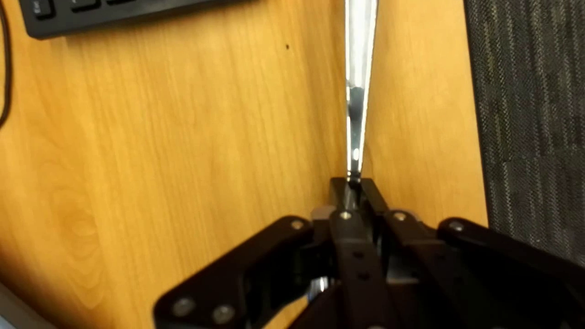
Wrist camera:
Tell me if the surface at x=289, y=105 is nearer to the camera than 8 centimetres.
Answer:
nope
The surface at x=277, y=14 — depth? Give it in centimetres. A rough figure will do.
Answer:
around 18 centimetres
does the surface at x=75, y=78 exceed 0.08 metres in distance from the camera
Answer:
yep
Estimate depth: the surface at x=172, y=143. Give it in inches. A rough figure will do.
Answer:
around 8 inches
